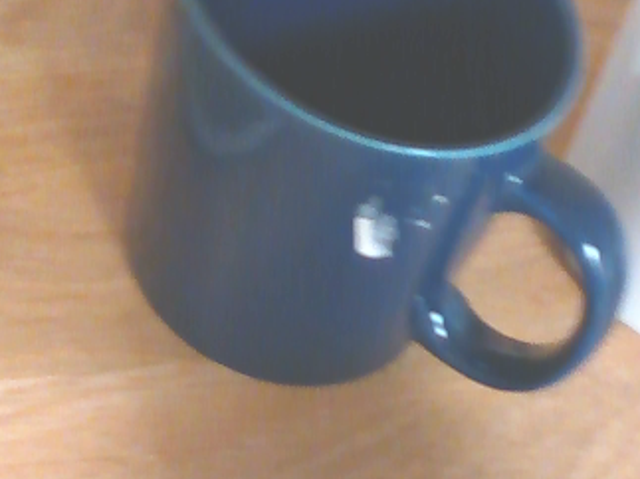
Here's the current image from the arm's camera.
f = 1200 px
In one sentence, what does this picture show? A slightly blurry close-up shows a dark blue mug with its handle to the right, standing on a light wood-grain surface.
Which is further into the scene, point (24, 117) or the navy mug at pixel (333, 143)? point (24, 117)
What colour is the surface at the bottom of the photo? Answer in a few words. Light wood brown
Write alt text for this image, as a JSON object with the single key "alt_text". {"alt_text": "A glossy dark blue mug with a handle, standing on a light wood-grain surface, seen from above."}
